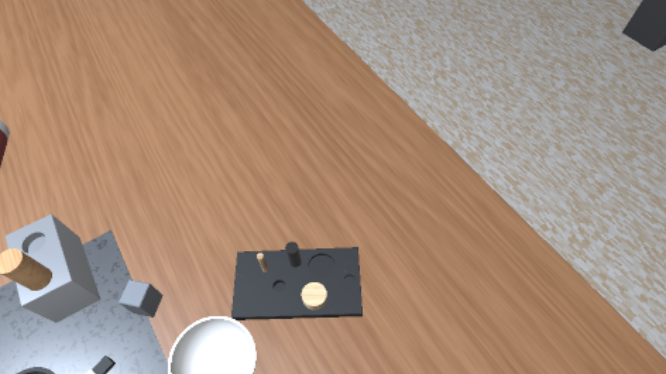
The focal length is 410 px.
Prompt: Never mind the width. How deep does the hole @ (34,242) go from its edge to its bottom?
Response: 1.0 centimeters.

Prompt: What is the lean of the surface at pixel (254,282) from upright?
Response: 90 degrees.

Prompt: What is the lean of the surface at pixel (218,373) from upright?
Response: 90 degrees.

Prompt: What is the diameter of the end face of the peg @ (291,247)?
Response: 1.4 centimeters.

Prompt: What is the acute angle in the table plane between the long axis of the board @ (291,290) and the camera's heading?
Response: 89 degrees.

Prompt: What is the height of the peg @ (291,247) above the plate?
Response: 3.7 centimeters.

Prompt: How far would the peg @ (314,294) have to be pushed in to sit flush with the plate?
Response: 1.3 centimeters.

